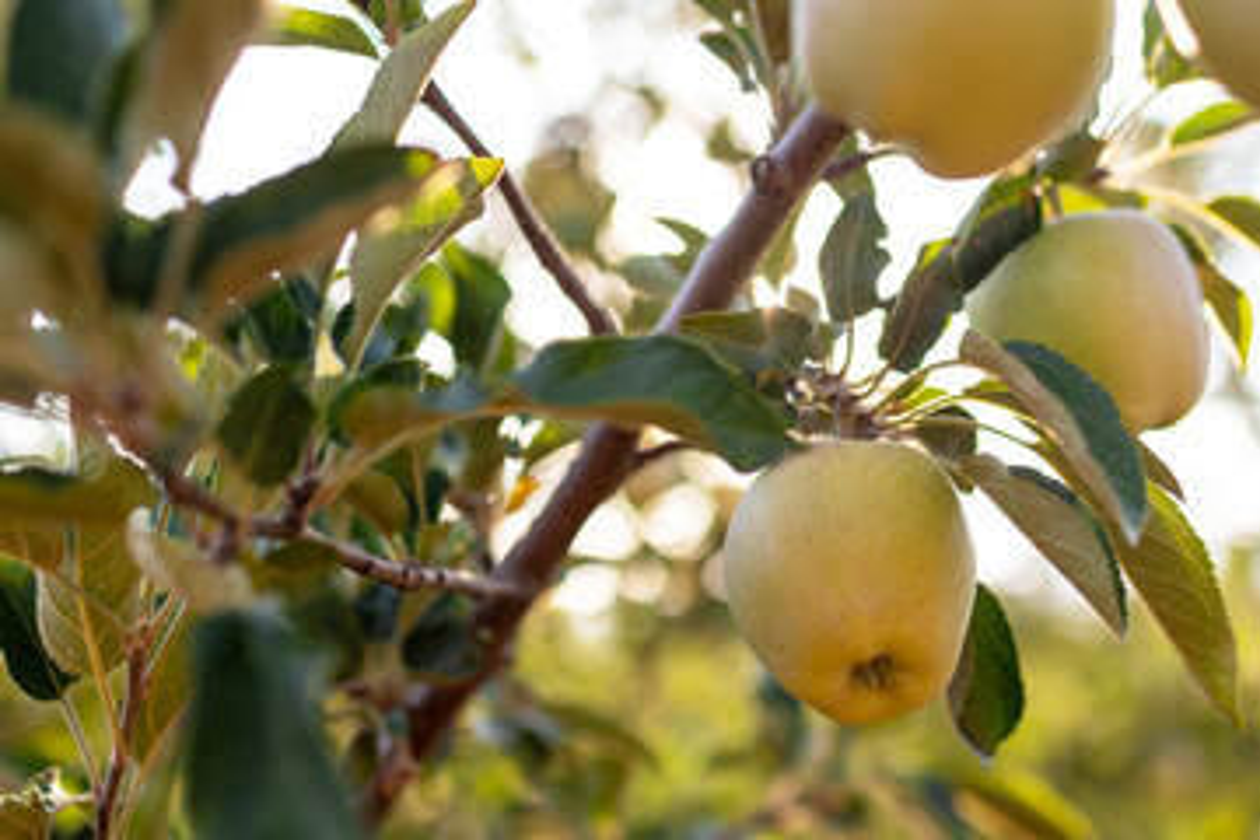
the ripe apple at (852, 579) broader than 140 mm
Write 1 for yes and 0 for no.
0
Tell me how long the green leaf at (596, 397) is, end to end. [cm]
9.8 cm
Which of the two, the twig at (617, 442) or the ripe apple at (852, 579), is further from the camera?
the twig
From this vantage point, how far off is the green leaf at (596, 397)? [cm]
56.8 cm
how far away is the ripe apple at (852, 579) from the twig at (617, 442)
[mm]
137 mm
